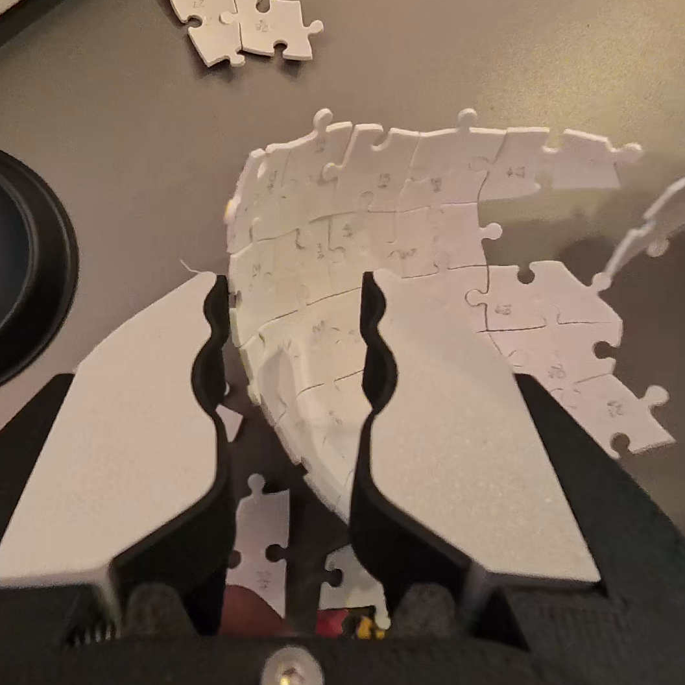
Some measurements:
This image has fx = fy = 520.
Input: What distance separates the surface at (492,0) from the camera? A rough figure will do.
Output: Roughly 22 cm from the viewpoint.
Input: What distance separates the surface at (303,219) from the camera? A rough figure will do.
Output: Roughly 14 cm from the viewpoint.
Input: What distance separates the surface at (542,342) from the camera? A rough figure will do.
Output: Roughly 17 cm from the viewpoint.
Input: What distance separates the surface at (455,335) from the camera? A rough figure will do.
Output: Roughly 10 cm from the viewpoint.
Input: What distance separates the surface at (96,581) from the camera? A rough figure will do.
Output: Roughly 6 cm from the viewpoint.
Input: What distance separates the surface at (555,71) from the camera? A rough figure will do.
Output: Roughly 23 cm from the viewpoint.
